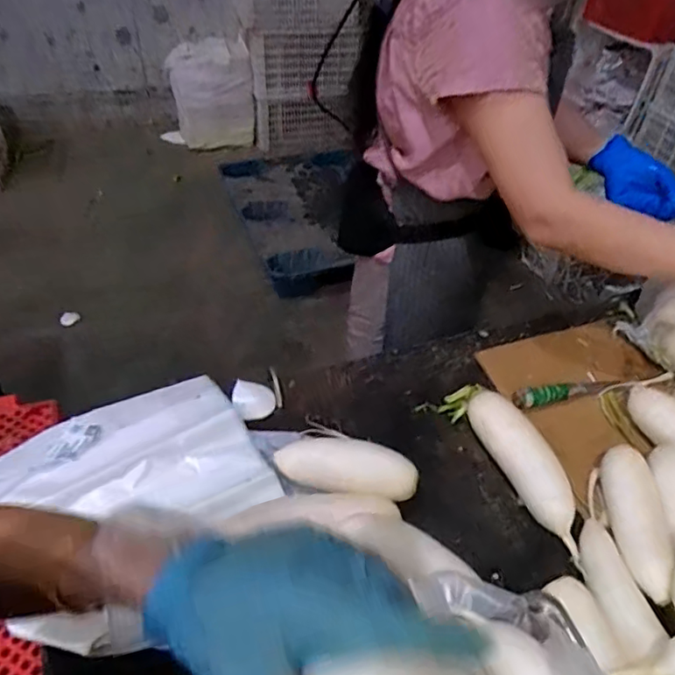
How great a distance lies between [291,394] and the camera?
743 mm

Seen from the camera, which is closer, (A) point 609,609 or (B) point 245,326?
(A) point 609,609

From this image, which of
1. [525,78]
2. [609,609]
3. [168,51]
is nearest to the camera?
[609,609]

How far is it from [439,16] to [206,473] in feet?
1.802

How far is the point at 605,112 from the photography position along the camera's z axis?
214.8 centimetres

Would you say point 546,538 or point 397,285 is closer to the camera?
point 546,538

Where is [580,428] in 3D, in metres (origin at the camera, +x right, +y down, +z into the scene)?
(0.319, 0.120, 0.720)

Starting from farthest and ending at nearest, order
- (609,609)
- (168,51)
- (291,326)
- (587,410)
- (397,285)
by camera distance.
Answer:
(291,326), (168,51), (397,285), (587,410), (609,609)

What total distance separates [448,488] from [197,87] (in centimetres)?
224.5

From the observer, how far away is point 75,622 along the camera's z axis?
470 millimetres

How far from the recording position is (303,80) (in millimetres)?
2554

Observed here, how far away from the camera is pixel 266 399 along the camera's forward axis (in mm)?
711

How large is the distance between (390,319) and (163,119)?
5.838ft

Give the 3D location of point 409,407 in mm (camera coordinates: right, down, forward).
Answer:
(99, 96, 753)

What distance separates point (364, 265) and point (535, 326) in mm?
313

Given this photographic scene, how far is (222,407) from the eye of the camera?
671mm

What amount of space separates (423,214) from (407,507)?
459mm

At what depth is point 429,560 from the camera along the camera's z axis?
1.704 ft

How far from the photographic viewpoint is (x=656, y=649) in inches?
19.18

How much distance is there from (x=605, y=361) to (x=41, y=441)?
752mm

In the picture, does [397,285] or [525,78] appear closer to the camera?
[525,78]

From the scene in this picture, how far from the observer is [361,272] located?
1.012 metres

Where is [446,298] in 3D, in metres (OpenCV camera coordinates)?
(0.198, -0.071, 0.999)
